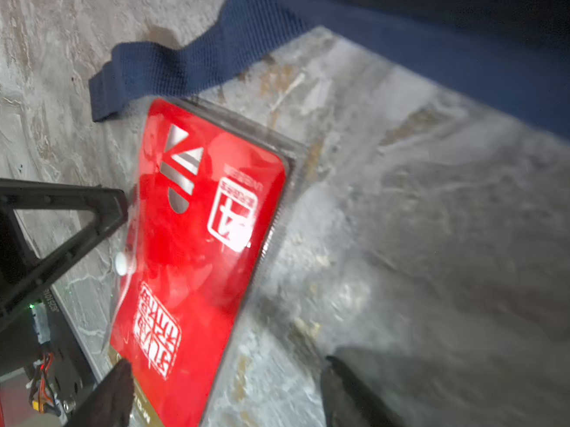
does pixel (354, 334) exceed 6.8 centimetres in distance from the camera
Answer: Yes
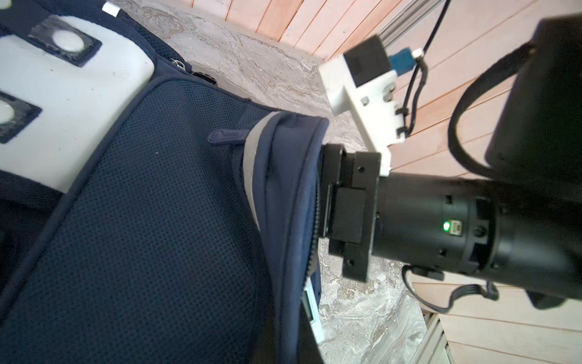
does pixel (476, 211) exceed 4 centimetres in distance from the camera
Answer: Yes
